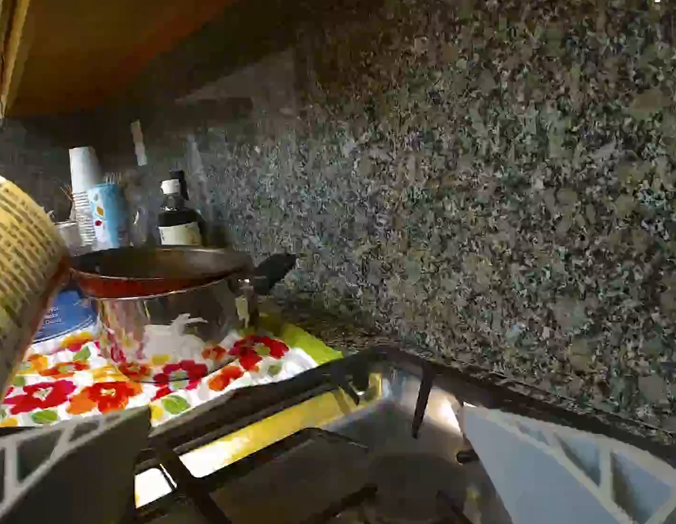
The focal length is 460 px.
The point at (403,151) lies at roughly 48 centimeters from the camera.
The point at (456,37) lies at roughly 40 centimeters from the camera.
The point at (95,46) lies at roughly 77 centimeters from the camera.
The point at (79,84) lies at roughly 106 centimeters from the camera.
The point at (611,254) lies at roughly 34 centimeters from the camera.
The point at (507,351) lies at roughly 43 centimeters from the camera.
